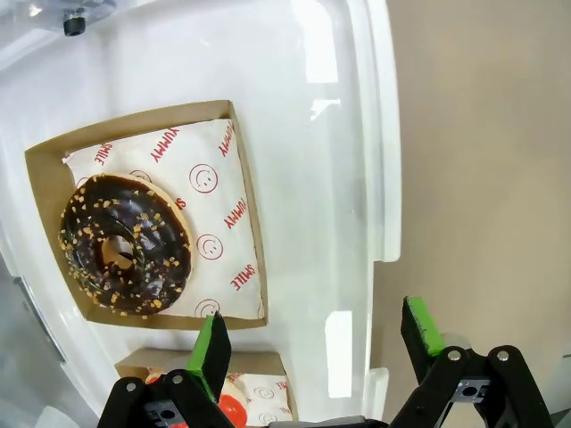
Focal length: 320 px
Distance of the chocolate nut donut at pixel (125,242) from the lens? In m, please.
0.184 m
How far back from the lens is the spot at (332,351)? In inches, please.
9.2 in
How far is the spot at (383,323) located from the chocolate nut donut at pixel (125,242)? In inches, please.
7.5 in
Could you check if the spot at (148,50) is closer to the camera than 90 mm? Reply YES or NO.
NO
